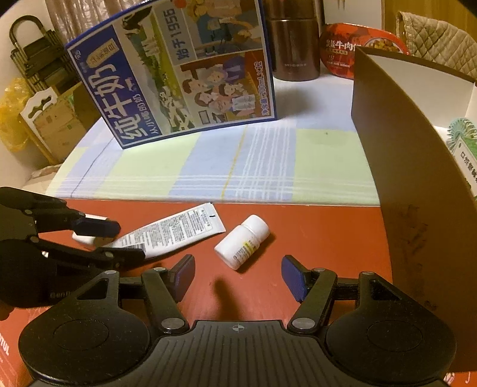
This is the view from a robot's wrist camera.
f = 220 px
Pick the item nearer the photo's right edge: the small white bottle at (244, 239) or the red snack pack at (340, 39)?
The red snack pack.
Trading the positions of the red snack pack and the small white bottle at (244, 239), which of them, the red snack pack or the small white bottle at (244, 239), moves to the left?
The red snack pack.
If both were identical tools, which would look smaller to this wrist camera, the red snack pack or the small white bottle at (244, 239)?
The red snack pack.
Suppose both were swapped for identical balls at the same spots. Which ball would appear tinier, the red snack pack or the small white bottle at (244, 239)?
The red snack pack.
Sweeping a ruler's edge top-to-bottom across the picture, which object does it meet first, the small white bottle at (244, 239) or the red snack pack?
The red snack pack.
